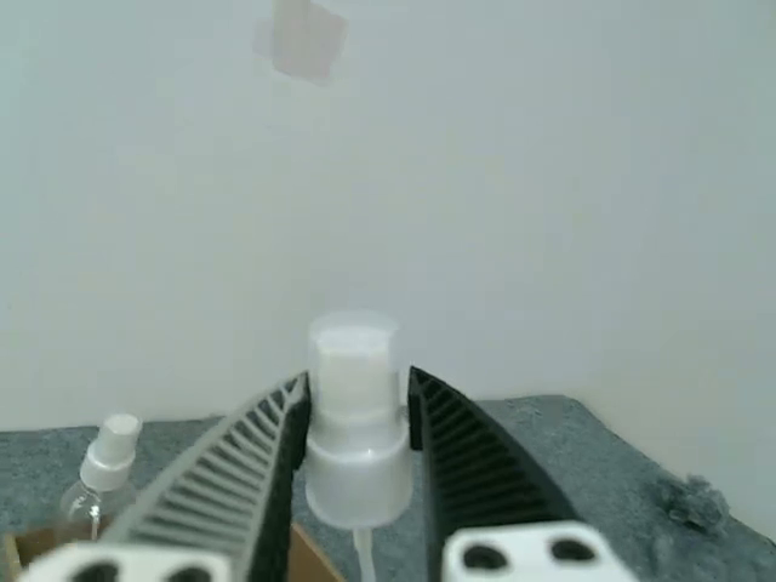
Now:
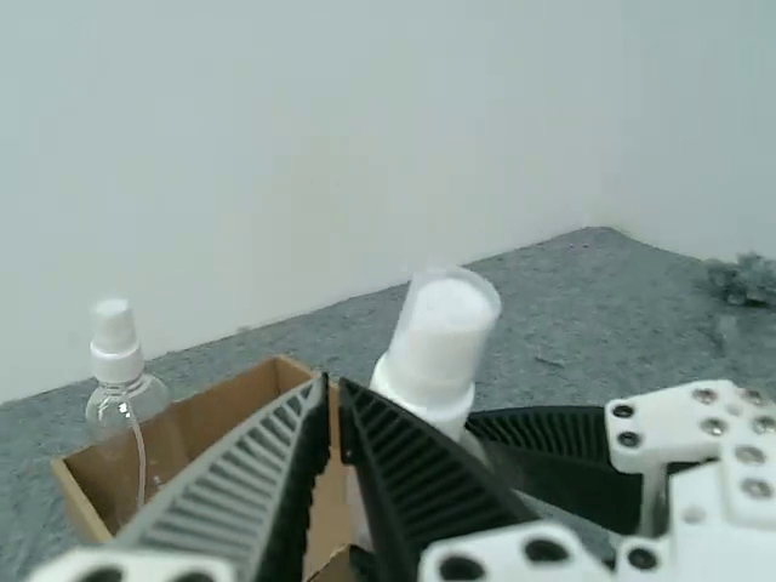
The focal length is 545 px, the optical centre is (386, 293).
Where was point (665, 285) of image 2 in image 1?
[616, 480]
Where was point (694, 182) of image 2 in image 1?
[663, 388]
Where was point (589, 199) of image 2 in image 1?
[566, 368]
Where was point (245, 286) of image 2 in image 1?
[230, 376]
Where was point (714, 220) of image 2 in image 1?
[673, 428]
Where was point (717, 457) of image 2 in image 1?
out of view
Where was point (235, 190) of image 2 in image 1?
[252, 290]
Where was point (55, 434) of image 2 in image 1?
[6, 485]
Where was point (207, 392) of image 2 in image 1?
hidden
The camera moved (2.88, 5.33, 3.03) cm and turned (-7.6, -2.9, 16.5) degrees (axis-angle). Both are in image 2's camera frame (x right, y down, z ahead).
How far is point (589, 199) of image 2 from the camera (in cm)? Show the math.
Match in image 1: (566, 368)
Lens distortion: small
Without the rotation = (566, 368) rotated by (7.6, 2.9, -16.5) degrees = (600, 238)
Parallax in y = 238 - 199 = 39 px
Pixels from centre = 238 - 293 = -55 px
Depth = (focal length * move down - pixels from centre * move ahead) / parallax = (545 * 5.33 - (-55) * 3.03) / 39 = (2904.85 - (-166.65)) / 39 = 3071.5 / 39 = 78.8 cm
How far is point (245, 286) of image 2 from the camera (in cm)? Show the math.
Match in image 1: (230, 376)
Lens distortion: small
Without the rotation = (230, 376) rotated by (7.6, 2.9, -16.5) degrees = (280, 339)
Parallax in y = 339 - 286 = 53 px
Pixels from centre = 339 - 293 = 46 px
Depth = (focal length * move down - pixels from centre * move ahead) / parallax = (545 * 5.33 - 46 * 3.03) / 53 = (2904.85 - 139.38) / 53 = 2765.47 / 53 = 52.2 cm
